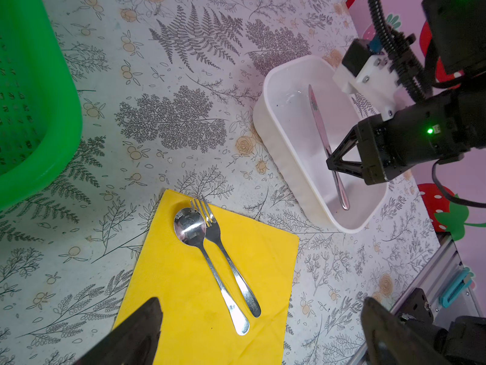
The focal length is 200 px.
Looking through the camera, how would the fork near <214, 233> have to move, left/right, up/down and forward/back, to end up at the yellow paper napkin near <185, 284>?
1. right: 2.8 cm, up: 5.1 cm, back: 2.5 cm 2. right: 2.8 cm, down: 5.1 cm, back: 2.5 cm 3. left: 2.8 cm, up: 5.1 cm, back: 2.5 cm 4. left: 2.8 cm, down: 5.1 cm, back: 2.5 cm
4
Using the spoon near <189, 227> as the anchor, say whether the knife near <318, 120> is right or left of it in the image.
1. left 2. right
2
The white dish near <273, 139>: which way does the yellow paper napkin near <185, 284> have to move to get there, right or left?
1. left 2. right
2
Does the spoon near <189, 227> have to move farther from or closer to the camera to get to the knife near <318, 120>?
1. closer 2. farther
2
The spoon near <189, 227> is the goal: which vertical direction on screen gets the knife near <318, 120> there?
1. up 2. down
2
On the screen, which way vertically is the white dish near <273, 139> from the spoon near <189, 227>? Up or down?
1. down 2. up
2
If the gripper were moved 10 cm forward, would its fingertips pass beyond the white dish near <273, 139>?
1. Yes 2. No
2
